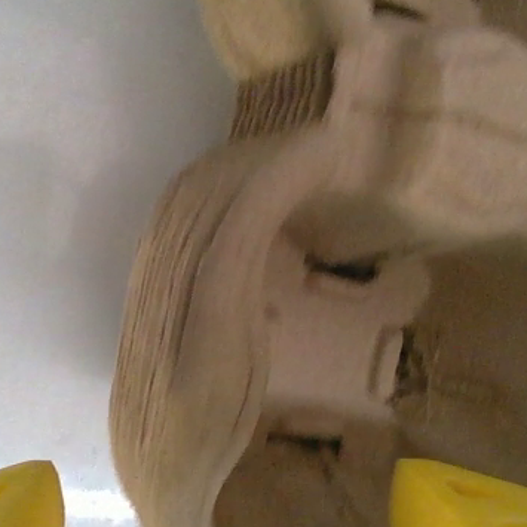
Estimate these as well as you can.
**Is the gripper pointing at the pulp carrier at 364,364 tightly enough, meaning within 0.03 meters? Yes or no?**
no

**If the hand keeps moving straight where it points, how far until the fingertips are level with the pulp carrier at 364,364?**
about 0.06 meters

